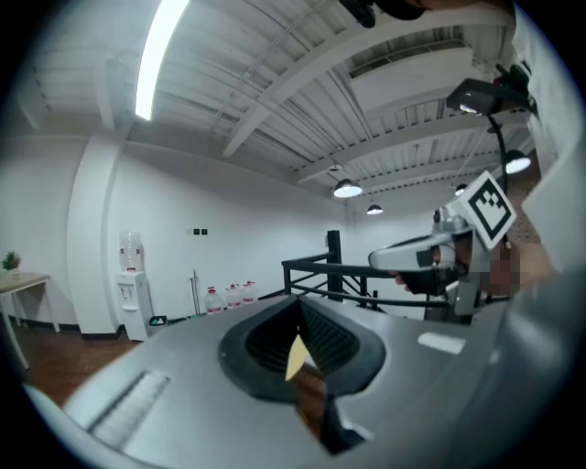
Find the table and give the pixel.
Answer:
(295, 360)

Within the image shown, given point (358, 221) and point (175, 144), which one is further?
point (358, 221)

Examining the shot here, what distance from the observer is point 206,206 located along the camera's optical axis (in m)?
1.859

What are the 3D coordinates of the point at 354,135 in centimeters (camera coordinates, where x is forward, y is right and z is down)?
(197.3, 109.1, -171.4)

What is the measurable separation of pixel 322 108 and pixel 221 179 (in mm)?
1863

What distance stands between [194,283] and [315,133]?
9.675ft

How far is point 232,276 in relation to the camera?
207.4 cm

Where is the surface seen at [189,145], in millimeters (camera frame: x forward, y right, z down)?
(1584, -1540, -1337)

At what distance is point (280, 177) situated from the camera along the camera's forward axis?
295.8 cm

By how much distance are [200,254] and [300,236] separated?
229.5cm

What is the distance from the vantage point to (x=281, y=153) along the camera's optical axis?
2.515 metres

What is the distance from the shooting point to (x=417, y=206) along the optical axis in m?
4.074

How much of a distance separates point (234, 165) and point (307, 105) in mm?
1488

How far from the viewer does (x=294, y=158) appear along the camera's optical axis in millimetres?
2705

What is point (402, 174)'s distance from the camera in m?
3.084

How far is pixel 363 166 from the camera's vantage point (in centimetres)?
310.0

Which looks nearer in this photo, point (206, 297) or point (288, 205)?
point (206, 297)

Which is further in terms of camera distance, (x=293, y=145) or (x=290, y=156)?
(x=290, y=156)
